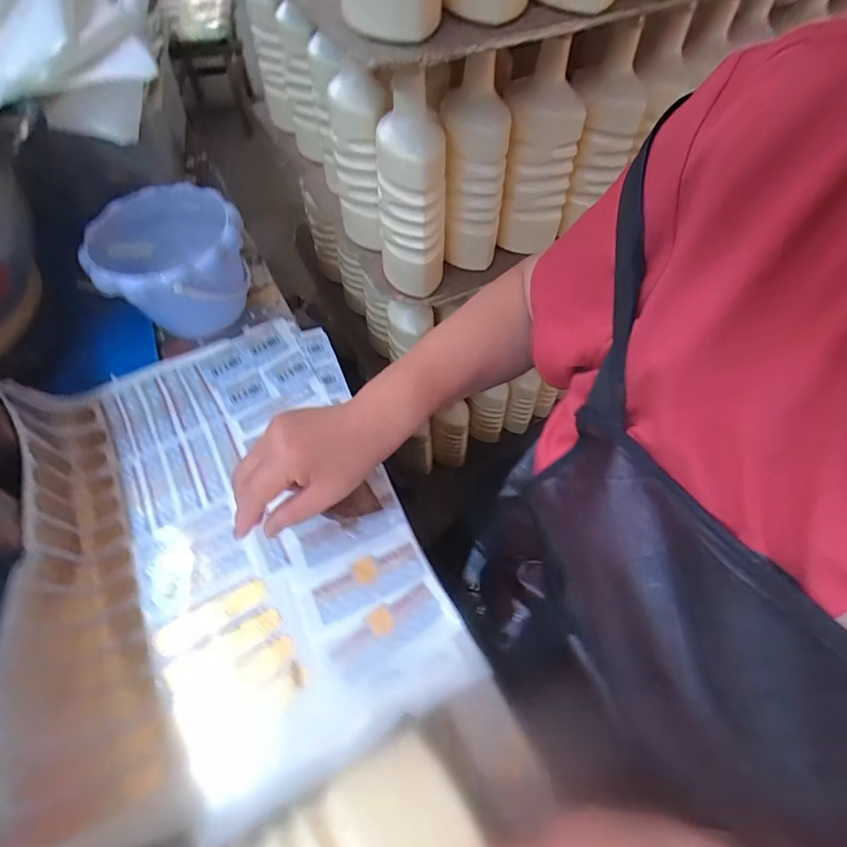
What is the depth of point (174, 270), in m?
0.457
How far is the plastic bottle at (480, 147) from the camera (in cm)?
50.7
